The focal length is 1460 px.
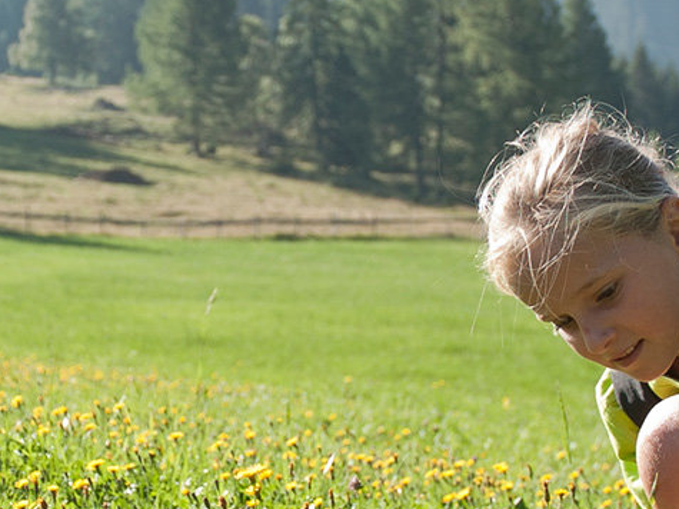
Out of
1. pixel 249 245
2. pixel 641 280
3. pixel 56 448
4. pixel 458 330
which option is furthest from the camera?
pixel 249 245

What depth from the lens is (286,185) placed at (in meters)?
60.1

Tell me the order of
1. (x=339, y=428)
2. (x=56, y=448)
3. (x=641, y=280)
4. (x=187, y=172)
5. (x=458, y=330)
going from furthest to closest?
(x=187, y=172), (x=458, y=330), (x=339, y=428), (x=56, y=448), (x=641, y=280)

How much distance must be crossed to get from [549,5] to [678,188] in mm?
60301

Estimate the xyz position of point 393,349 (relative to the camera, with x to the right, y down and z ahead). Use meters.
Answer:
(0.65, 1.11, 17.17)

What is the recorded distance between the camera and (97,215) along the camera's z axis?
150ft

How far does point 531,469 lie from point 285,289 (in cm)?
1942

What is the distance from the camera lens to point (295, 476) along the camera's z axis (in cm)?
439

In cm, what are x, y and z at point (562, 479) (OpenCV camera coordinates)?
(84, 85, 545)

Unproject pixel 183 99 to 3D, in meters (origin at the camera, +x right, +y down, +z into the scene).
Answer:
(-6.52, -6.74, 66.59)

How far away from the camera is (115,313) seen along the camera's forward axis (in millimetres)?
19707

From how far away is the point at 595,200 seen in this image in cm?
245

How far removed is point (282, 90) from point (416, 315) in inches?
1730

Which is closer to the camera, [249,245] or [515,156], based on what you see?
[515,156]

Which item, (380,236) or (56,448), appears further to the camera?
(380,236)

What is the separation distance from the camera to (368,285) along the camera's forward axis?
26.6m

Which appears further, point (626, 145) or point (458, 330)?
point (458, 330)

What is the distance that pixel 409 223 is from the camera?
46135mm

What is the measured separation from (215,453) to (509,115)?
54.8 meters

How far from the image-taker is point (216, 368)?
45.0 ft

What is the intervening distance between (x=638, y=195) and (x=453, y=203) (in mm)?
56717

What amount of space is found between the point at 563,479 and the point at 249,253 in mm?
30020

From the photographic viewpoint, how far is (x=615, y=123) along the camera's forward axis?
2845 millimetres
